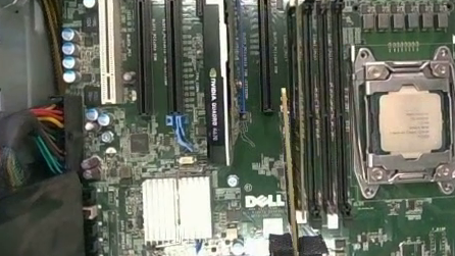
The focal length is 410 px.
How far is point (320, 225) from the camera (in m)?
0.263
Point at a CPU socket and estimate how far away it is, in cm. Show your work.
Location: (407, 120)
Edge pixels: (403, 61), (410, 181)
Size in the image = √((410 − 403)² + (181 − 61)²) = 120 px
Actual size ≈ 8.3 cm
Distance from the camera = focal length × actual size / size in the image = 410 × 8.3 / 120 = 28.4 cm
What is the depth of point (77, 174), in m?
0.244
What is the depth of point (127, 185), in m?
0.271
